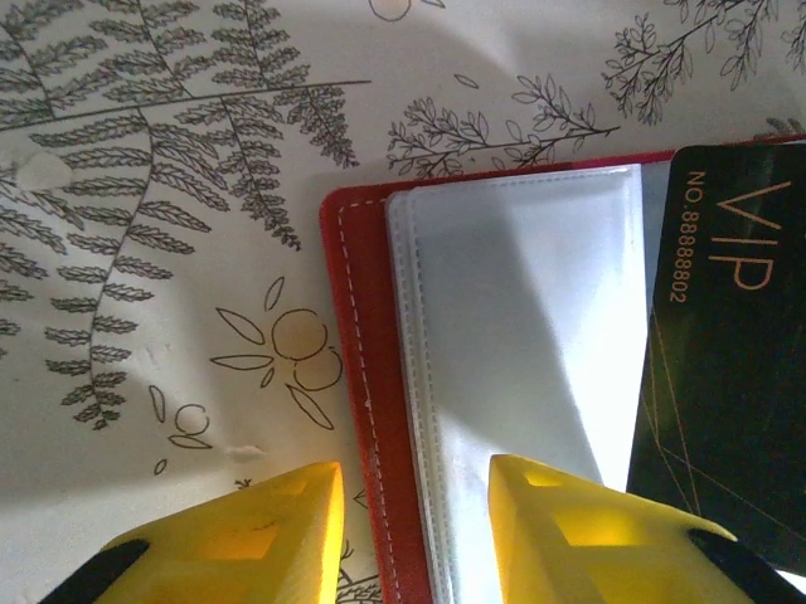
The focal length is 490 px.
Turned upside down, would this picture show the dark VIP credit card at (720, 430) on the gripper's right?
no
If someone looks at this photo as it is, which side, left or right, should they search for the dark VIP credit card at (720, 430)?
right
